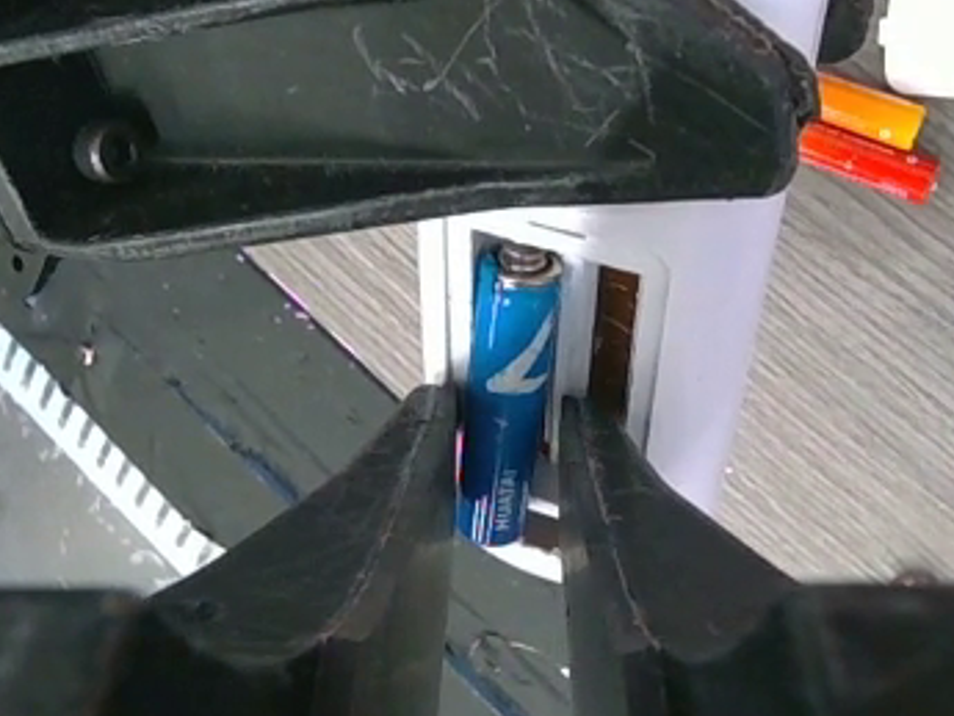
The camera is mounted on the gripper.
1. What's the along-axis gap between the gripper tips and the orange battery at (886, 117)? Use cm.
9.7 cm
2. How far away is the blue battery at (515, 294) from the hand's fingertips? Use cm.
2.8 cm
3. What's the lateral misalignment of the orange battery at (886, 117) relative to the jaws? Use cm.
right 8.1 cm
